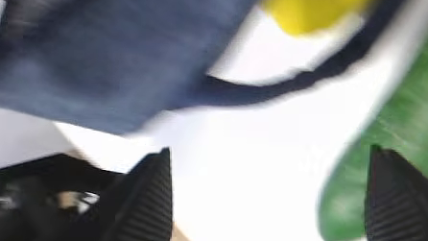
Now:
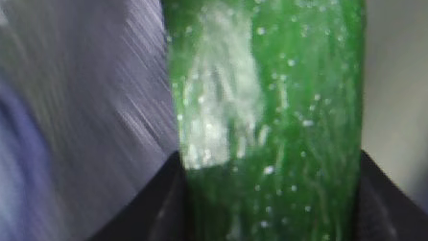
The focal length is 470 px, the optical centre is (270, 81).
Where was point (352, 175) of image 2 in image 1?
on the gripper
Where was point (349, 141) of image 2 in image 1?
moved
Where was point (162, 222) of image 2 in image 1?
on the gripper
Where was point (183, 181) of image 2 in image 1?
on the gripper
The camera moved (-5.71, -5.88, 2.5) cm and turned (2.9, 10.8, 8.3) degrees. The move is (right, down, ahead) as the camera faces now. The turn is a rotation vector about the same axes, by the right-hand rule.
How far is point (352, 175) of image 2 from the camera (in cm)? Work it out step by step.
In image 1: it moves with the camera, so can't triangulate
Estimated depth ≈ 9.7 cm
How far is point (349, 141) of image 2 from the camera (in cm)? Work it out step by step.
In image 1: it moved, so can't triangulate
Estimated depth ≈ 9.2 cm
